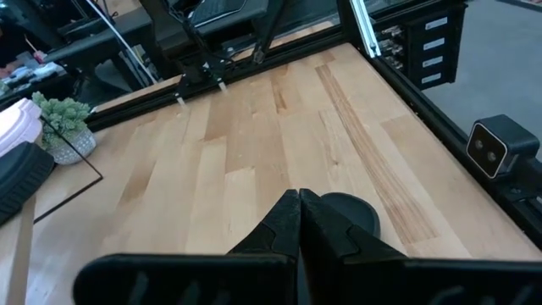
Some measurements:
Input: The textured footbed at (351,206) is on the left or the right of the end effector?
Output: right
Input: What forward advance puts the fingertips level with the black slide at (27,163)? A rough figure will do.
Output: 0.11 m
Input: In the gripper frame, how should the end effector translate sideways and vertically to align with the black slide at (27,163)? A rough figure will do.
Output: left by 0.21 m and down by 0.03 m
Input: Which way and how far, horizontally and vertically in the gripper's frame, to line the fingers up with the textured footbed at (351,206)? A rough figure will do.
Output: right by 0.06 m and down by 0.08 m
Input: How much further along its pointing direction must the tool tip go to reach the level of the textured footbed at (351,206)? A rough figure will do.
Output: 0.13 m
